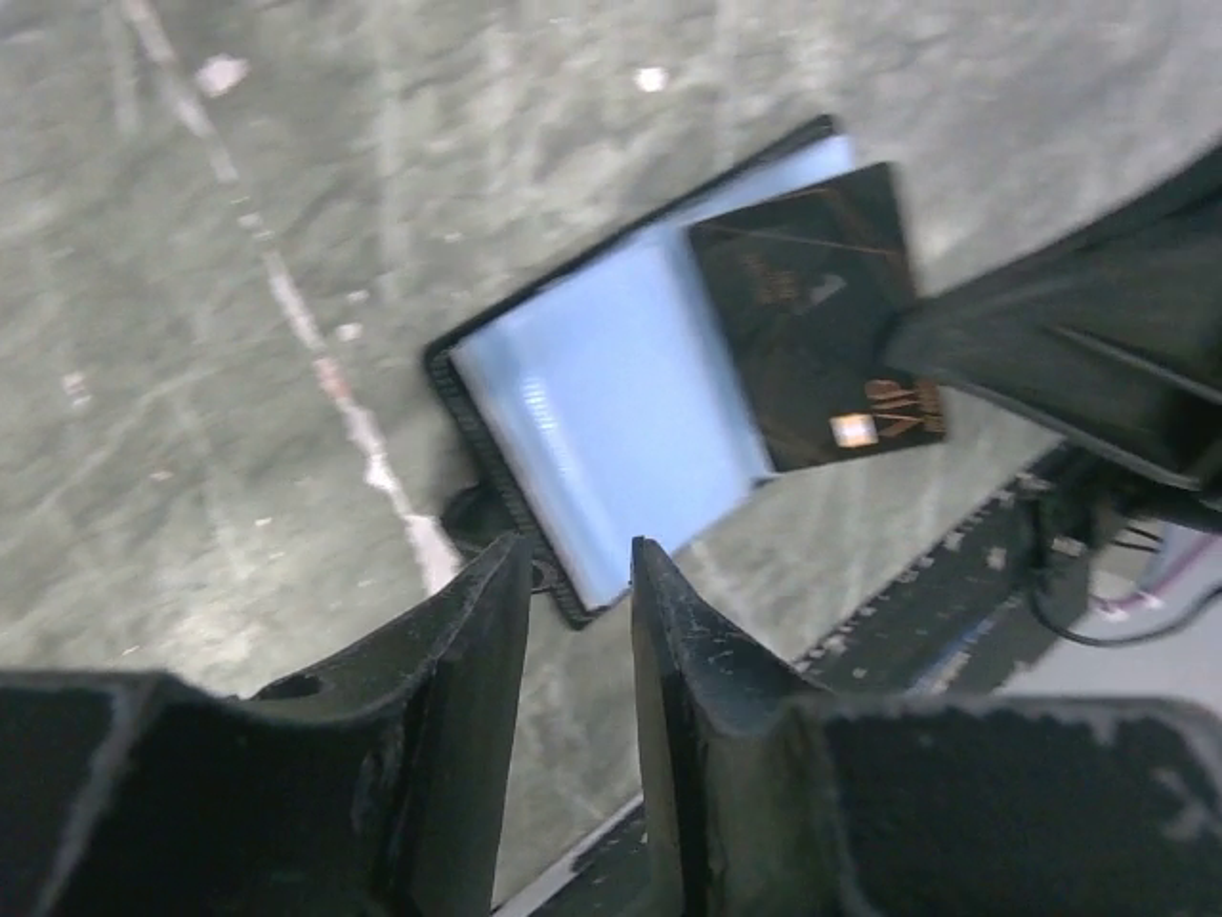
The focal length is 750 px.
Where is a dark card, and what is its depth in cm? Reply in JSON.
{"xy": [808, 277], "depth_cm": 19.3}
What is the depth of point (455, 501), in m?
0.210
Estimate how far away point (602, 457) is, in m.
0.221
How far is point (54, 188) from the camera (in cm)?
14.9
